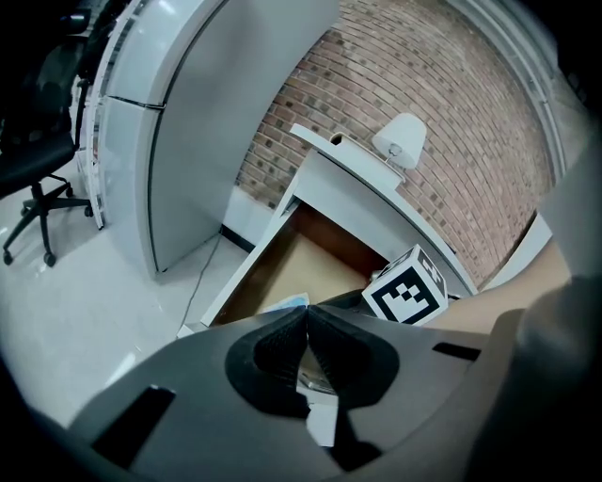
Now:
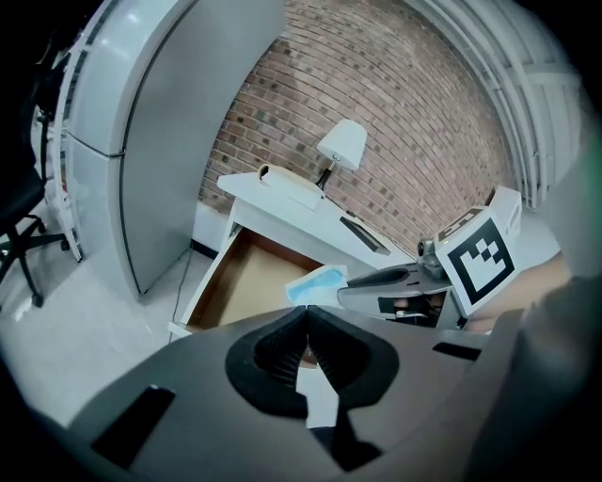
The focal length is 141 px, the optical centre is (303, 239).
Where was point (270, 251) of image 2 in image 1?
[319, 244]
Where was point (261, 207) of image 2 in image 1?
[352, 169]
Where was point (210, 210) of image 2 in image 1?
[246, 196]
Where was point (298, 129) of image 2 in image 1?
[351, 119]
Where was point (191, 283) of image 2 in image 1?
[215, 270]
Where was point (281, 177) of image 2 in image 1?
[357, 149]
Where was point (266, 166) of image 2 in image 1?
[340, 135]
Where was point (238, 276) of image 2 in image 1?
[280, 267]
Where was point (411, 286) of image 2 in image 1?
moved
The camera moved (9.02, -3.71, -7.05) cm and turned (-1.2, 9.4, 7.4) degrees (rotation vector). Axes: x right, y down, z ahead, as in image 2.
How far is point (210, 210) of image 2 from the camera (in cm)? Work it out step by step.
Same point in image 1: (246, 196)
Lens distortion: too large to triangulate
Estimated depth: about 80.5 cm
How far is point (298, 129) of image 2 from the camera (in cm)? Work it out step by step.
Same point in image 1: (351, 119)
Lens distortion: too large to triangulate
Estimated depth: about 63.3 cm
